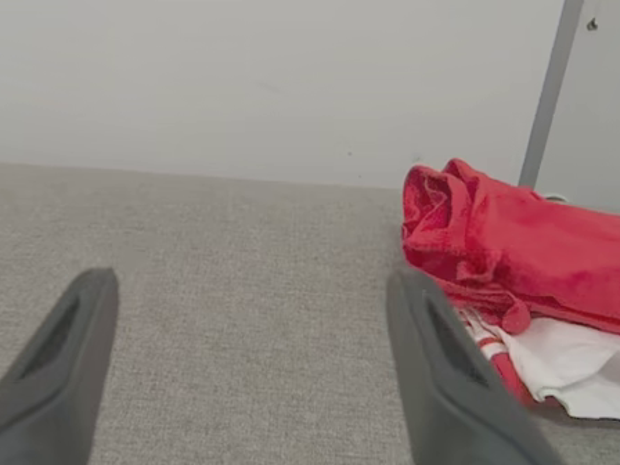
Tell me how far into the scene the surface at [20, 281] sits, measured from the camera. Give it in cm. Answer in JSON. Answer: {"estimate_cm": 32.4}
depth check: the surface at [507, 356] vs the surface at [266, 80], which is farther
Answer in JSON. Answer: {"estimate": "surface at [266, 80]"}
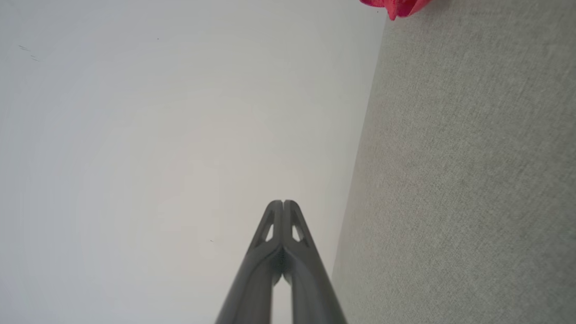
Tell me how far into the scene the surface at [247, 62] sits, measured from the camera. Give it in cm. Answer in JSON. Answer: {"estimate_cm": 53.3}
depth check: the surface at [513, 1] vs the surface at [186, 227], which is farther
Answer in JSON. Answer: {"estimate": "surface at [186, 227]"}
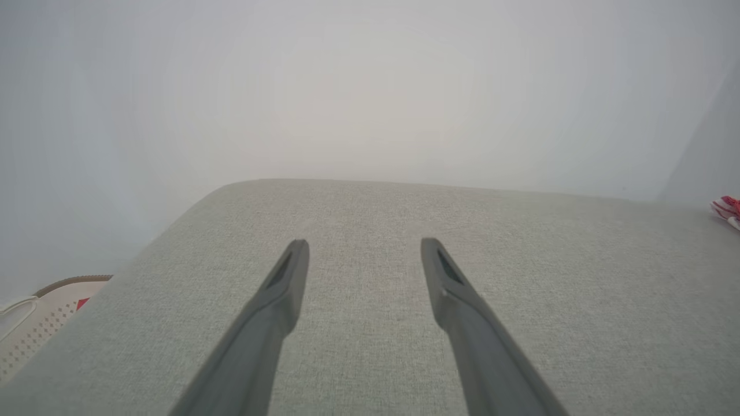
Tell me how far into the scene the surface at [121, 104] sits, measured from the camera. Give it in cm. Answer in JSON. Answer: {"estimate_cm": 63.0}
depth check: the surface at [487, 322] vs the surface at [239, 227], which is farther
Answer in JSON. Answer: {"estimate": "surface at [239, 227]"}
